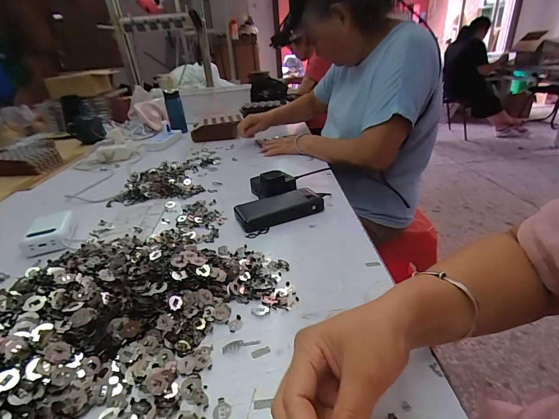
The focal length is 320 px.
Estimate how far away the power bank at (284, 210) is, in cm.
58.2
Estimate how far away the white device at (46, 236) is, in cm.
56.8
